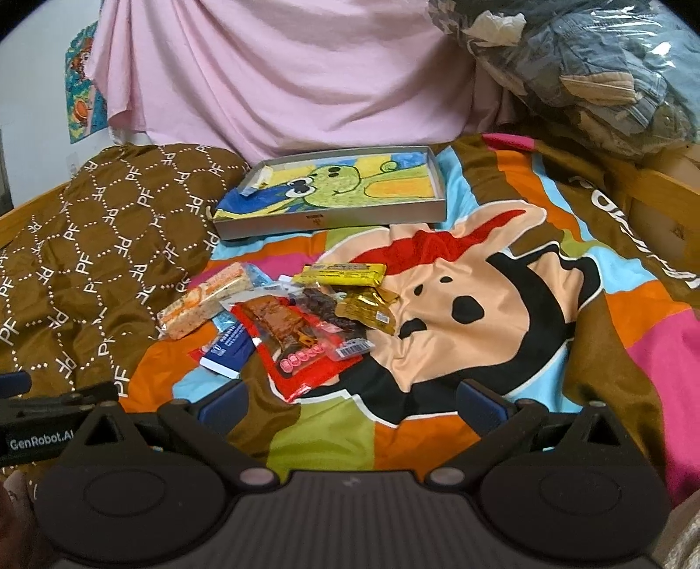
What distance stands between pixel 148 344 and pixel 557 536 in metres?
0.40

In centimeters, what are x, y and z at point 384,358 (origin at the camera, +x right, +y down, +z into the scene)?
(2.7, 4.7, 27.9)

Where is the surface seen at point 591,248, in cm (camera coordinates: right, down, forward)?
(23.4, -5.4, 25.4)

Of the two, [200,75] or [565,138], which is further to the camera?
[200,75]

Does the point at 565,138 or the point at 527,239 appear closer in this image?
the point at 527,239

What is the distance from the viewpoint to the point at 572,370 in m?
0.18

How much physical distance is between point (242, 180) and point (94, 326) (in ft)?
1.25

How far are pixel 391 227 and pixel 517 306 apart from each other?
0.23m

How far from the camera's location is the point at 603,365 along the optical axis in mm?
170

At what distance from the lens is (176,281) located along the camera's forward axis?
41.4 cm

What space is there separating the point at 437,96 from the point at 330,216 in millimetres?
436

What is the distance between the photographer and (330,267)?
0.41m

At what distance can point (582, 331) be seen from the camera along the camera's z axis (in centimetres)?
19.5

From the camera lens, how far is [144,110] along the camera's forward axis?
0.54 m

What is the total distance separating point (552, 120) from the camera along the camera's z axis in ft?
1.48

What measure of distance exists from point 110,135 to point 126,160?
0.26 meters

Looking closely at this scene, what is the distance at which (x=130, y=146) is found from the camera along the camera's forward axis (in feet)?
1.63

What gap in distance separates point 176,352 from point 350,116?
1.848 ft

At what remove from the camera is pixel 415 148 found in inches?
23.38

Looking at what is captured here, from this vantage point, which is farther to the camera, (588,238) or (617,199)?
(617,199)

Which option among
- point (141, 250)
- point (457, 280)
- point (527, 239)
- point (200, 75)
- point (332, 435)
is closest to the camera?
point (332, 435)

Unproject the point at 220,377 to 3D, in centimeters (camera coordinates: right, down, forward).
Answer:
(-12.9, 7.1, 29.1)

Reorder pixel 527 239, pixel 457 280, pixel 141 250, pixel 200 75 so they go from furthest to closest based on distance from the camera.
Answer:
pixel 200 75 → pixel 141 250 → pixel 457 280 → pixel 527 239
